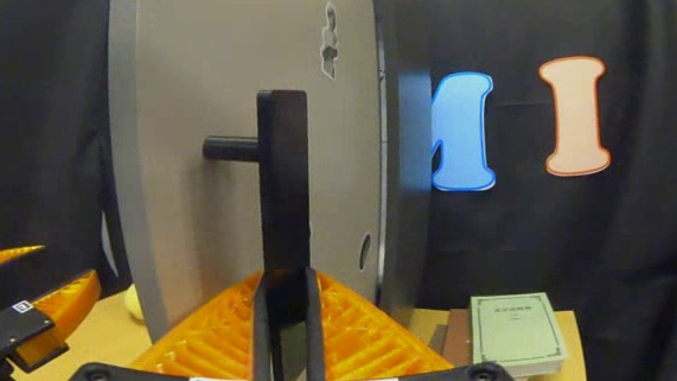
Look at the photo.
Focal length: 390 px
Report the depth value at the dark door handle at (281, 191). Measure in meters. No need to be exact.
0.12 m
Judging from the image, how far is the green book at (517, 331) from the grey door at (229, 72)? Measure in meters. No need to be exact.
0.69 m
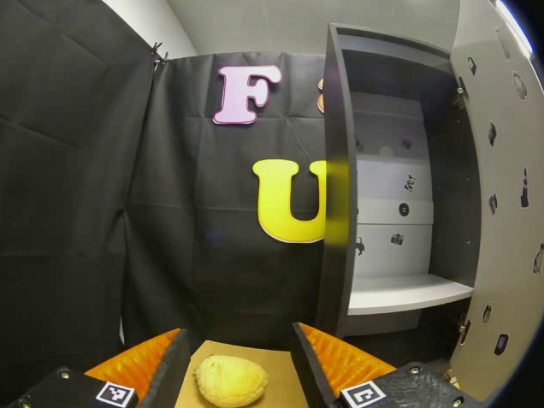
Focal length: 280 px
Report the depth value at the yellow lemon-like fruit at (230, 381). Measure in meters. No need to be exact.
0.48 m
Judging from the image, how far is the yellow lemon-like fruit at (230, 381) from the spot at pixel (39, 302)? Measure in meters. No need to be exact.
0.65 m
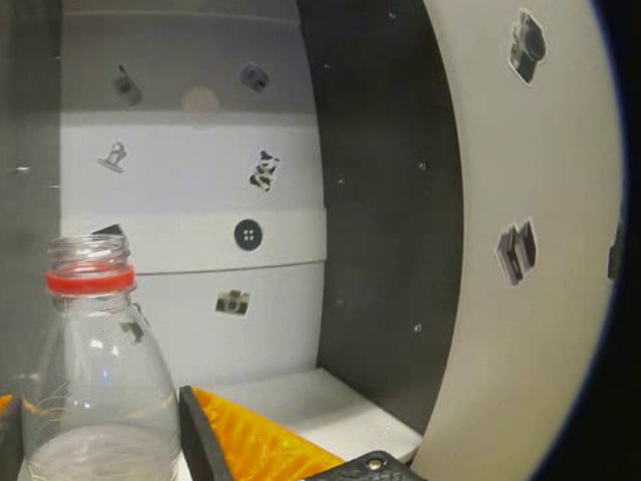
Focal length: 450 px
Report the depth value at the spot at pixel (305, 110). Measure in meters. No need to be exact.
0.58 m
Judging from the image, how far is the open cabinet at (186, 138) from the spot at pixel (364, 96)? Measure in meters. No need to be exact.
0.23 m
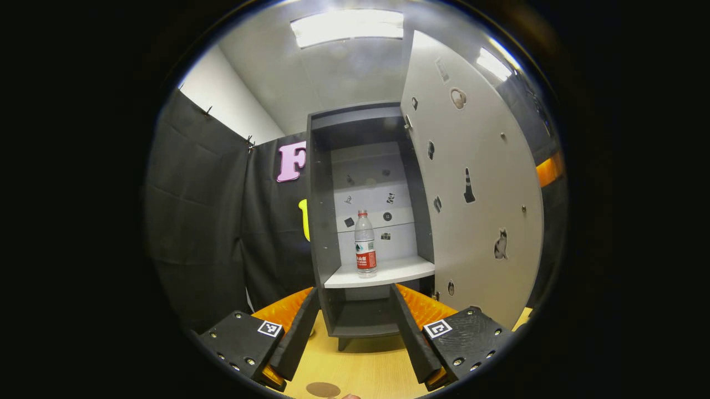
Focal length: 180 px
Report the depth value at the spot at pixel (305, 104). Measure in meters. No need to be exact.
2.26 m
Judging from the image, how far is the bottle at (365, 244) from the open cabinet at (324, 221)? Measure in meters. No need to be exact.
0.19 m
